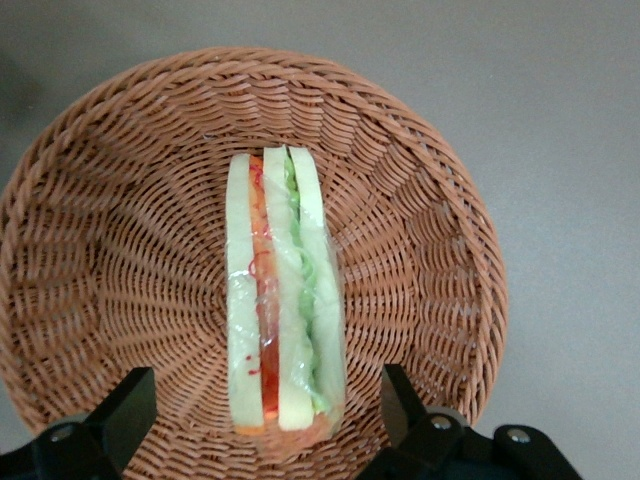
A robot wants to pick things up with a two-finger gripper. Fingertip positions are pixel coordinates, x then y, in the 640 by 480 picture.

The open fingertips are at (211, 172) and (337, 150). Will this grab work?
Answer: No

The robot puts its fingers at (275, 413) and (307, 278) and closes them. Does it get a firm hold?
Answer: No

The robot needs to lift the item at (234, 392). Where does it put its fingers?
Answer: [[210, 318], [363, 294]]

